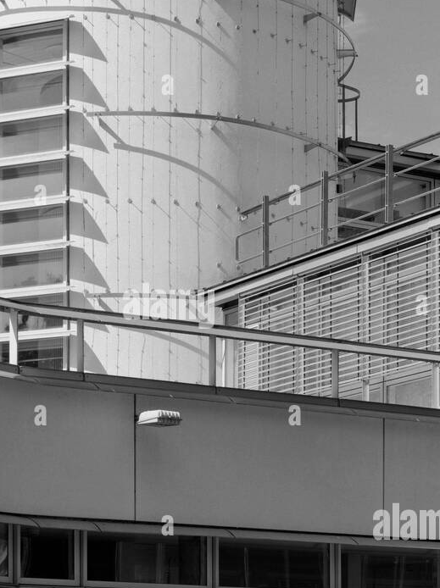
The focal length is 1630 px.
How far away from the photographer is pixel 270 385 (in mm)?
25036

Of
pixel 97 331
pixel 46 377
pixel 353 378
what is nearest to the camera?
pixel 46 377

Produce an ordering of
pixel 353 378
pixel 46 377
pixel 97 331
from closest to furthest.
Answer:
pixel 46 377, pixel 353 378, pixel 97 331

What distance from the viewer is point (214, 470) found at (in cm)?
1569

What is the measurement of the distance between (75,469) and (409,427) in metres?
3.68

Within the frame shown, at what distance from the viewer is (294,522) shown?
52.5 ft

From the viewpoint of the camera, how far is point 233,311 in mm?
29652

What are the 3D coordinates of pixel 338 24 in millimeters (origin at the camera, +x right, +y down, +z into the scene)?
(2582, -5880, 35742)

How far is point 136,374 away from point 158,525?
1490cm

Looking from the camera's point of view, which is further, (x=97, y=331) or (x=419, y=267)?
(x=97, y=331)

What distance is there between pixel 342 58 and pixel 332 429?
851 inches

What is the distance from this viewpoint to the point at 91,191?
31.6 meters

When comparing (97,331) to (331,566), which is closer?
(331,566)

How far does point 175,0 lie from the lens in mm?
32125

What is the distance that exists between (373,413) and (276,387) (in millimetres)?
8495

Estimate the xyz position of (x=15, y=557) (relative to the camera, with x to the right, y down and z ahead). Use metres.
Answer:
(-1.90, 2.46, 15.05)

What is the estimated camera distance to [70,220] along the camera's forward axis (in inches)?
1244

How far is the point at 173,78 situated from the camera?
31.9m

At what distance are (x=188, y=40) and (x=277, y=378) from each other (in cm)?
968

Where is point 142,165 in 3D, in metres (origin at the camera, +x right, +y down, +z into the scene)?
(-1.50, -2.49, 31.64)

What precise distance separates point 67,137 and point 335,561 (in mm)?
16946

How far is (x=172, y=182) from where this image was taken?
31.6 m
